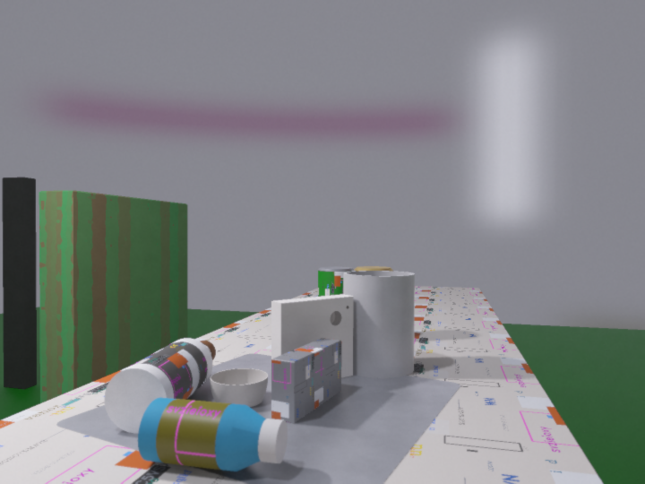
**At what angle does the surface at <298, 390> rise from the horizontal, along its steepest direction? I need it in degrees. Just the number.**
90

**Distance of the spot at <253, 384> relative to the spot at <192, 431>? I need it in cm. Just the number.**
14.3

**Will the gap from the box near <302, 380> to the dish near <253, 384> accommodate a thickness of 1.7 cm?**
Yes

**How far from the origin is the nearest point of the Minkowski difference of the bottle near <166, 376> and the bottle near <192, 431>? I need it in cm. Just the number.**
2.4

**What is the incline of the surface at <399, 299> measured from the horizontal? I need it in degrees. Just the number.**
90

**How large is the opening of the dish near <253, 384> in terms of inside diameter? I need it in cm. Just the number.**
5.9

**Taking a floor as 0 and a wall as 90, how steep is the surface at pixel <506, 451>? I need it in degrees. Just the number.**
0

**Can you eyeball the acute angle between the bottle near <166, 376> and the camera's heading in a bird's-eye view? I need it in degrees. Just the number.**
6

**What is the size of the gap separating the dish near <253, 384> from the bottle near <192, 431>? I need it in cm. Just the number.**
8.6

